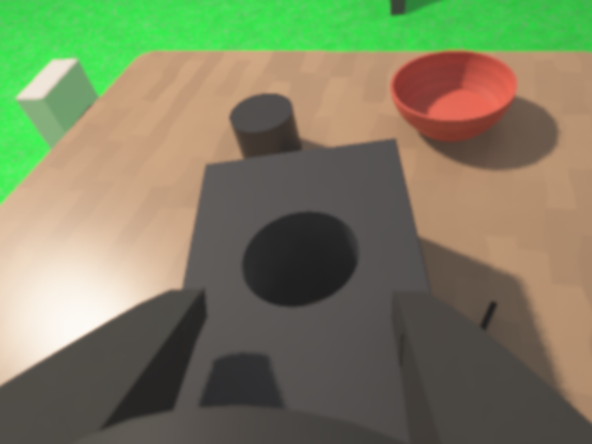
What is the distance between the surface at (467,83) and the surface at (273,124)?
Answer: 4.7 inches
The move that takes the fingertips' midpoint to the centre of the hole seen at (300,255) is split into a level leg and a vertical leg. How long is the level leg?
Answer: 1.0 inches
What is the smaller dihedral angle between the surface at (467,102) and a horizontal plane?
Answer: 0°
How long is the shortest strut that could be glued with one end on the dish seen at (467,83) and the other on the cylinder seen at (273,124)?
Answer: 2.1 inches
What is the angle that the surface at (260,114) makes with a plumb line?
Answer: 90°
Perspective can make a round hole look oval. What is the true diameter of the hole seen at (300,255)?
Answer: 1.5 inches
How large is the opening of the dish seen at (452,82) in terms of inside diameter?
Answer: 2.5 inches
